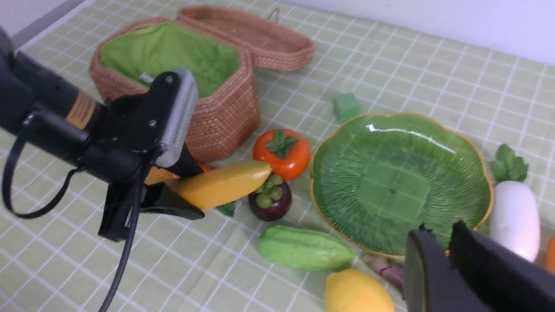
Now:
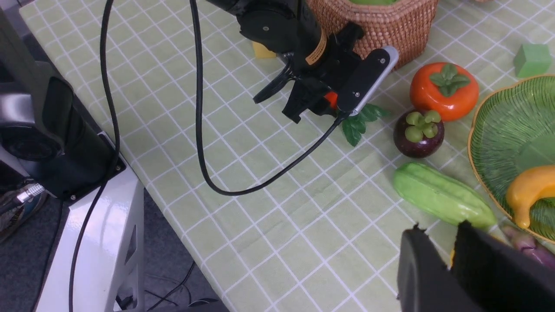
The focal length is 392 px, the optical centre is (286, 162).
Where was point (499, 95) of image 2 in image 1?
[327, 143]
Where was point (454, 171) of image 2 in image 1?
[310, 221]
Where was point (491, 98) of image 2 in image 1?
[320, 148]
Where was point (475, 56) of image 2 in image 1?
[303, 116]
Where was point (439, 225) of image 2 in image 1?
[310, 276]
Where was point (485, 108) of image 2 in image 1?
[318, 158]
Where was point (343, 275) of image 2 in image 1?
out of view
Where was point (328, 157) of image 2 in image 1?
[196, 248]
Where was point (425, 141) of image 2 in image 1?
[276, 203]
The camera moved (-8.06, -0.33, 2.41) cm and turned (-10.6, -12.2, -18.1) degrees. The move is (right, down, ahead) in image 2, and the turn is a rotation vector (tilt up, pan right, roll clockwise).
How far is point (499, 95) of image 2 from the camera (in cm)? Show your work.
Same point in image 1: (327, 143)
Lens distortion: small
Corrected for the turn = (327, 143) rotated by (10.6, 12.2, 18.1) degrees = (432, 96)
Disparity in x = 432 - 499 = -67 px
Pixels from centre = 432 - 286 = 146 px
Depth = (focal length · move right - pixels from centre · move ahead) / disparity = (392 · (-8.06) - 146 · 2.41) / (-67) = (-3159.52 - 351.86) / (-67) = -3511.38 / (-67) = 52.4 cm
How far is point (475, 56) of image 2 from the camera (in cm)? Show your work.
Same point in image 1: (303, 116)
Lens distortion: small
Corrected for the turn = (303, 116) rotated by (10.6, 12.2, 18.1) degrees = (417, 60)
Disparity in x = 417 - 475 = -58 px
Pixels from centre = 417 - 286 = 131 px
Depth = (focal length · move right - pixels from centre · move ahead) / disparity = (392 · (-8.06) - 131 · 2.41) / (-58) = (-3159.52 - 315.71) / (-58) = -3475.23 / (-58) = 59.9 cm
